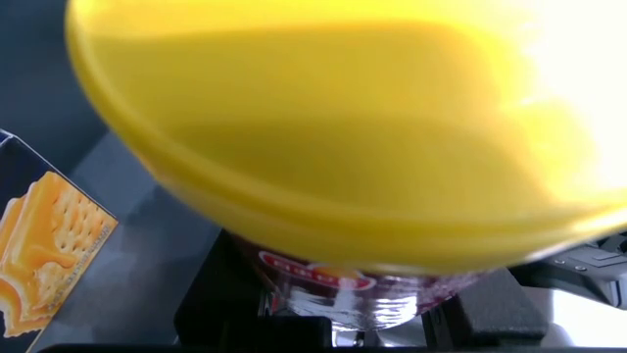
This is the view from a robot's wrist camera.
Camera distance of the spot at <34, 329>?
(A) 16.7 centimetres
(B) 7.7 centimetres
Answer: A
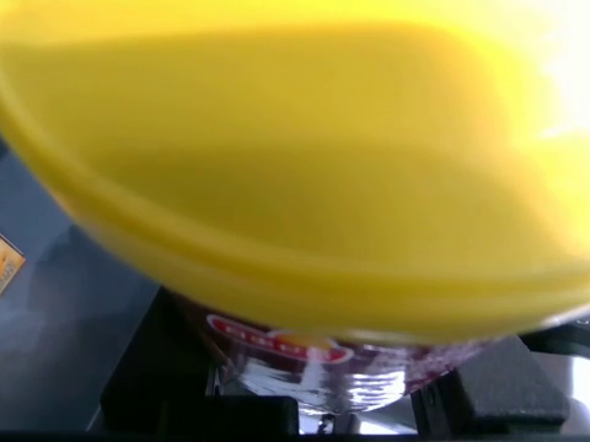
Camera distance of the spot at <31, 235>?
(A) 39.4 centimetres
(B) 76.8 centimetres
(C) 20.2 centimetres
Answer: C
